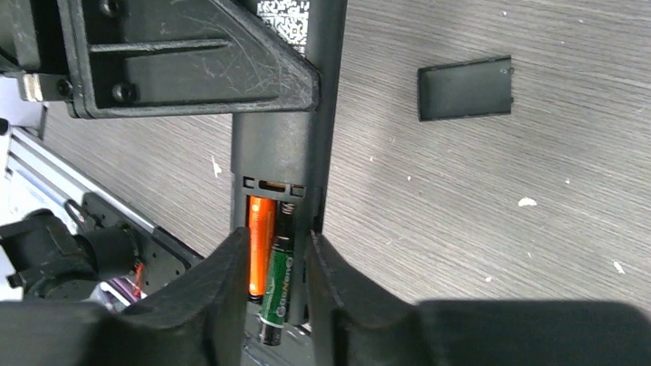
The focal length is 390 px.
- From where this photo was taken, how far away is the orange battery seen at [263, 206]?
a) 15 cm
b) 32 cm
- a)
